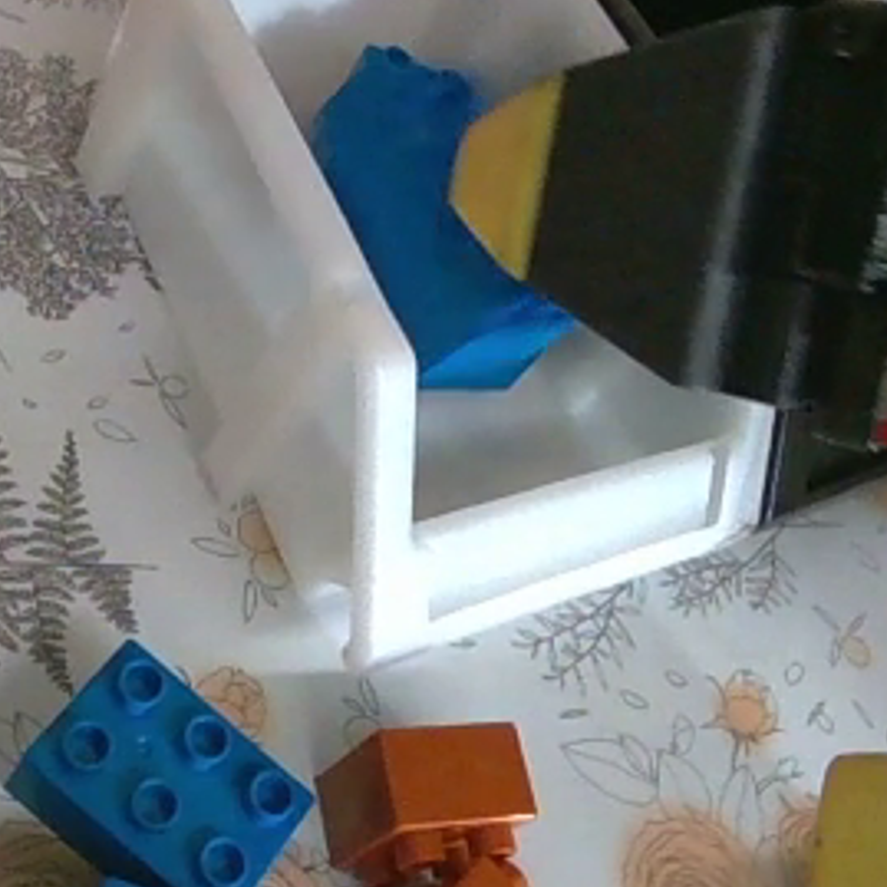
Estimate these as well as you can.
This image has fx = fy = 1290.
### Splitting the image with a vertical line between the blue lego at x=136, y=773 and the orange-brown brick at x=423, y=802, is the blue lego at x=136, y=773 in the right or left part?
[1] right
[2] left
2

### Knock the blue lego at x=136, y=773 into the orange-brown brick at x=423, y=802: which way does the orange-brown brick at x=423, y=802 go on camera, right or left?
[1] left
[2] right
2

